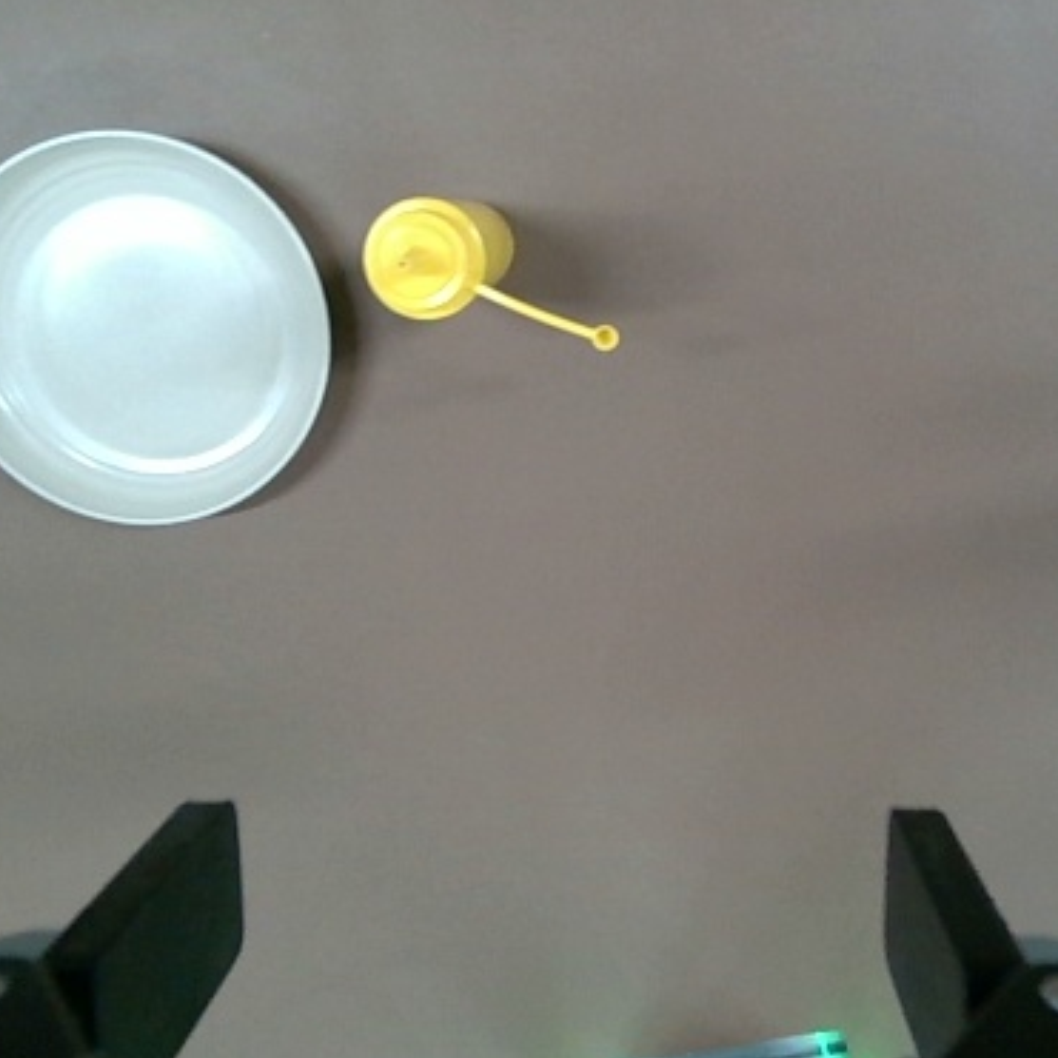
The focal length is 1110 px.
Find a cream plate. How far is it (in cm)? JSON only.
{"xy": [124, 306], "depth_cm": 56.4}
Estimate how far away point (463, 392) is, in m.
0.586
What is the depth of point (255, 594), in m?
0.607
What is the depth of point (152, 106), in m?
0.550
